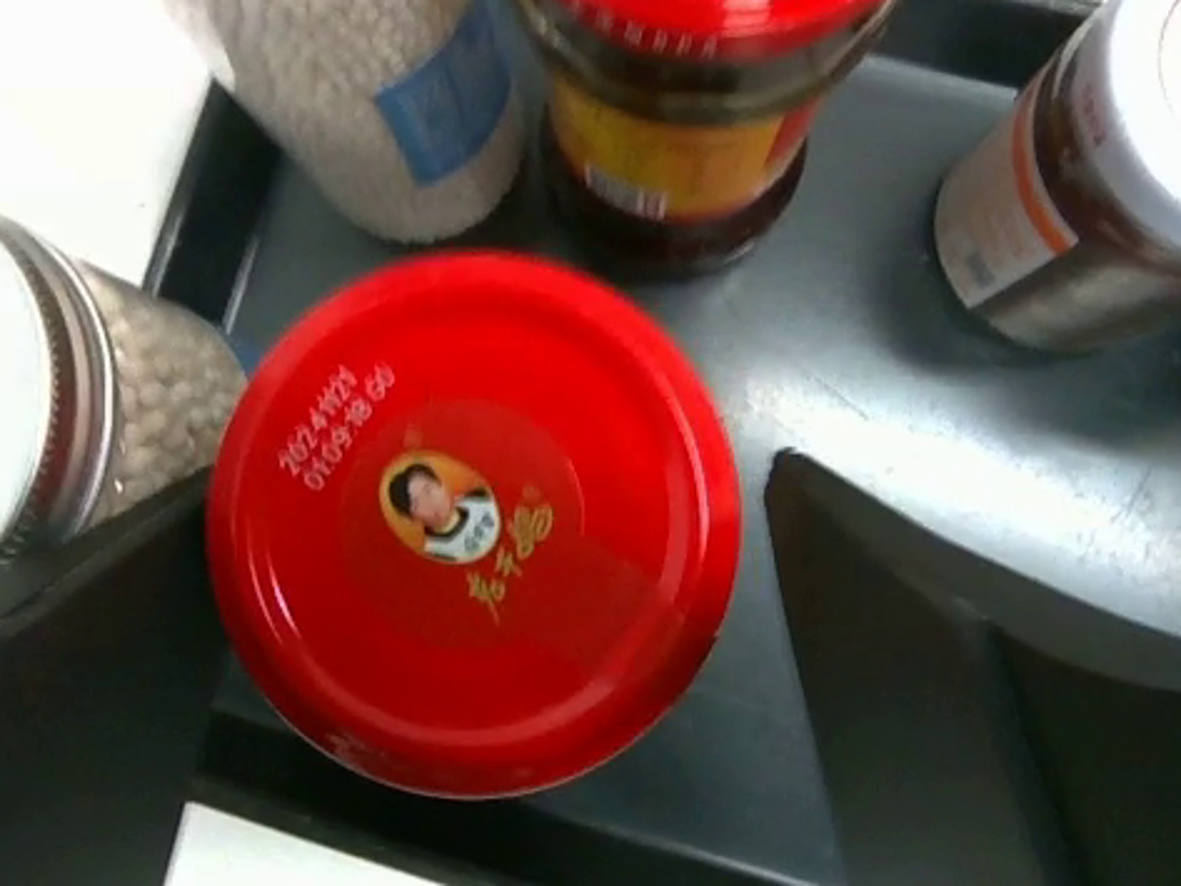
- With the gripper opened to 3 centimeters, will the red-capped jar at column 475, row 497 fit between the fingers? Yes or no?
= No.
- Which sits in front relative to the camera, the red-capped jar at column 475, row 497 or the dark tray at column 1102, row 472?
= red-capped jar
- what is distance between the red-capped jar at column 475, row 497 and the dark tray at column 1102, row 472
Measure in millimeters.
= 193
